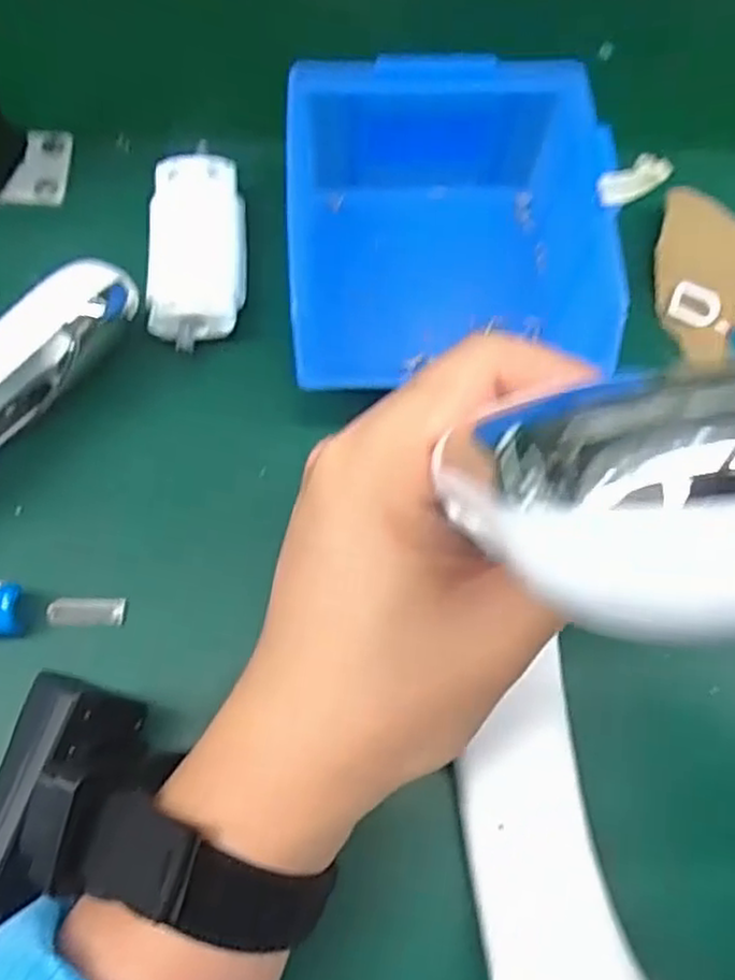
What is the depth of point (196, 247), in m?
0.333
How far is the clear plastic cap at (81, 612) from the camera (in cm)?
28.8
